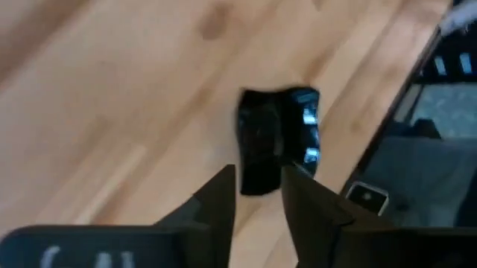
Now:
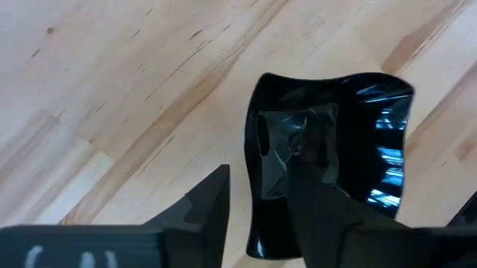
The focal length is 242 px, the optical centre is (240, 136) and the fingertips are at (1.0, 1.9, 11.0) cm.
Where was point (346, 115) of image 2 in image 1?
[286, 112]
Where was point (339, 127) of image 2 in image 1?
[282, 120]
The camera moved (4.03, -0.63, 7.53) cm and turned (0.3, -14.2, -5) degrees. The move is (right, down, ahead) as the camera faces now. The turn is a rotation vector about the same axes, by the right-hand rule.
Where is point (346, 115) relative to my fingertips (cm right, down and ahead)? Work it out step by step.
Match in image 1: (286, 112)
Lens distortion: small
With the camera's turn undone = (286, 112) rotated by (-0.3, 14.2, 5) degrees = (355, 119)
Parallax in x = 355 - 346 = 9 px, too small to triangulate
Depth by eye ≈ 12.3 cm
Right of the camera = (x - centre x) * depth / focal length = (346 - 240) * 12.3 / 242 = 5.4 cm
Down from the camera = (y - centre y) * depth / focal length = (115 - 136) * 12.3 / 242 = -1.1 cm
From the fingertips = (right, down, depth) - fingertips = (5.4, -1.1, 12.3) - (1.0, 1.9, 11.0) = (4.4, -3.0, 1.3) cm
Would closing now pinch that exact spot? no
